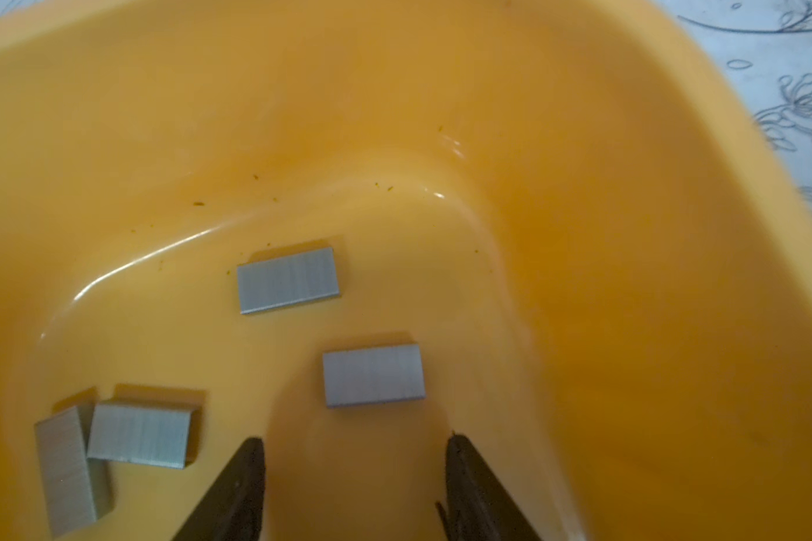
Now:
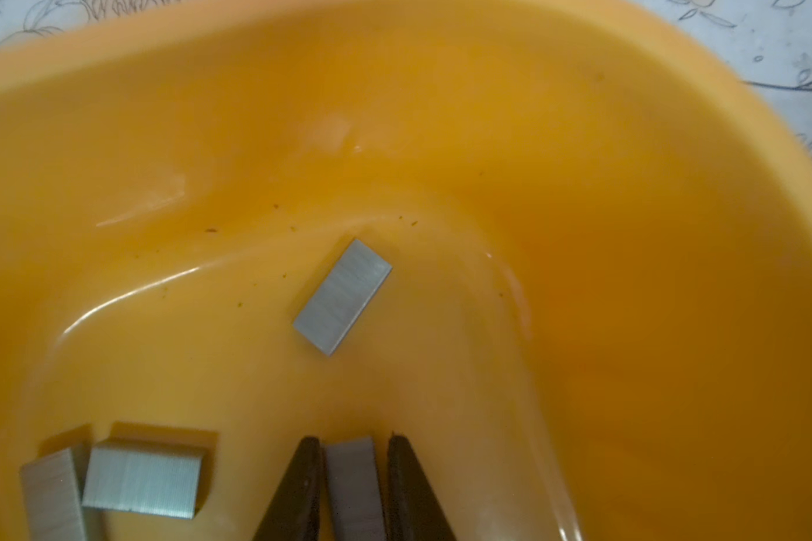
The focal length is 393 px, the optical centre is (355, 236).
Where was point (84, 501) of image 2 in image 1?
[89, 453]
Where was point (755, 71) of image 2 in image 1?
[733, 18]
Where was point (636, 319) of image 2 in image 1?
[584, 246]
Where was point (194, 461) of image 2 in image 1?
[184, 416]
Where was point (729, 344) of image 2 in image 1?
[655, 247]
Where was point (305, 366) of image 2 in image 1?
[288, 326]
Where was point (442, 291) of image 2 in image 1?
[417, 250]
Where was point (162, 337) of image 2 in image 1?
[158, 305]
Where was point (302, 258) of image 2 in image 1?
[283, 226]
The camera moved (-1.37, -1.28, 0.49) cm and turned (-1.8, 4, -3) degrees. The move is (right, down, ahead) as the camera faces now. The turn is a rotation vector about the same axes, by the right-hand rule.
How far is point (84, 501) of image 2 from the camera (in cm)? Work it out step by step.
Same point in image 1: (89, 453)
Lens distortion: small, but non-square pixels can throw off triangulation
Depth by eye ≈ 9.0 cm
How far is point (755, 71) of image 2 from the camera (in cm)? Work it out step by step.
Same point in image 1: (733, 18)
Lens distortion: small, but non-square pixels can throw off triangulation
Depth by eye ≈ 12.4 cm
